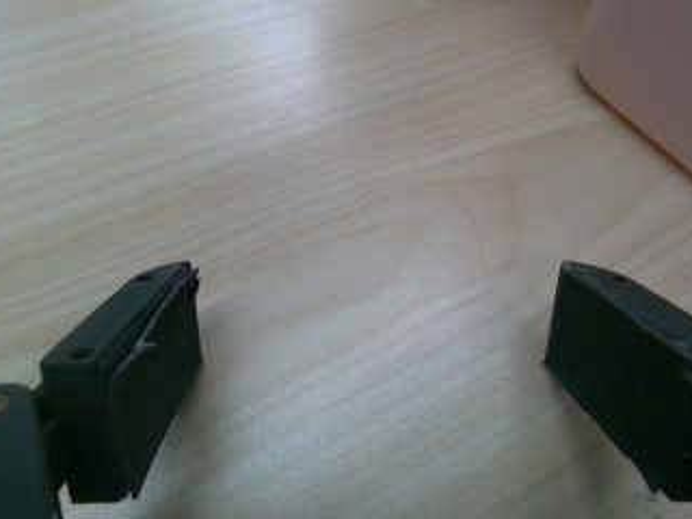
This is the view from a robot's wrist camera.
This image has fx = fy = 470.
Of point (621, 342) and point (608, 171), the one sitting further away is point (608, 171).
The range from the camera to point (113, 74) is 14.5 cm.
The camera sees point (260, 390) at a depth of 10.0 cm.
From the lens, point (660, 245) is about 12.2 cm away.
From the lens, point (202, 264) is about 11.4 cm away.
